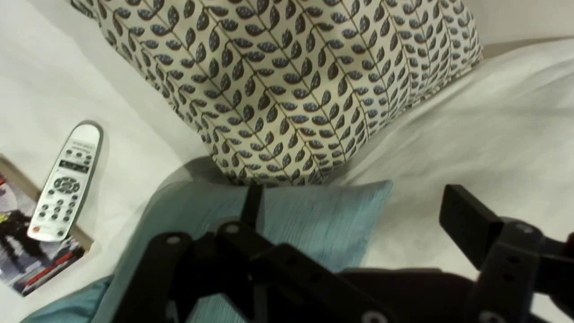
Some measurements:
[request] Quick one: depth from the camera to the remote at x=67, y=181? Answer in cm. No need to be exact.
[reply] ~45 cm
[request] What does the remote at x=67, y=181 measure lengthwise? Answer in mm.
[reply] ~177 mm
